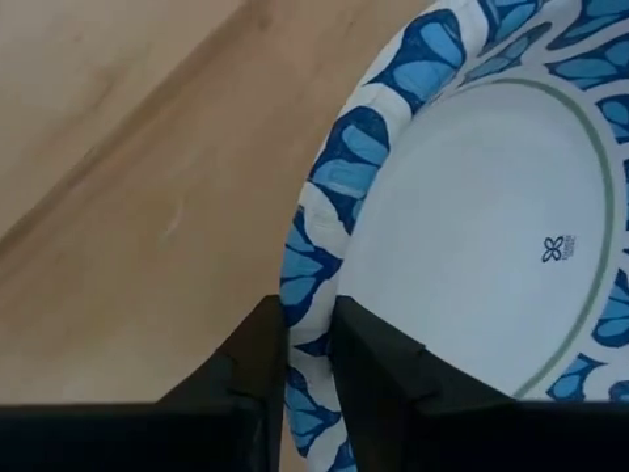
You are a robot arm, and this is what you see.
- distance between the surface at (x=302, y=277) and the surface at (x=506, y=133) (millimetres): 99
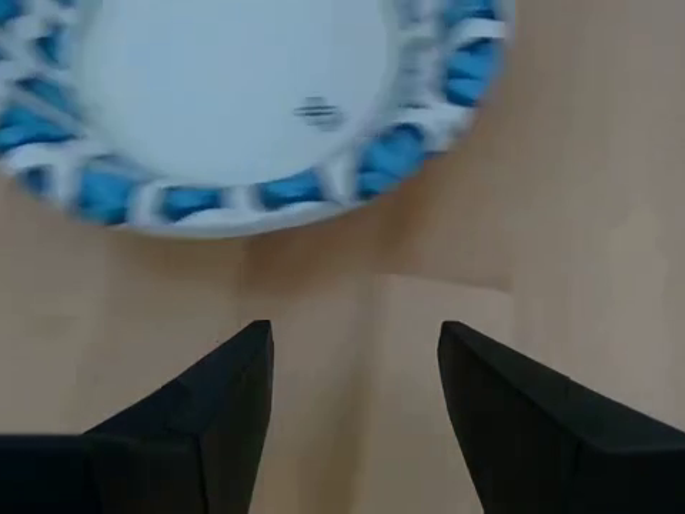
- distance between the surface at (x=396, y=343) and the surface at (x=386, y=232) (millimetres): 40
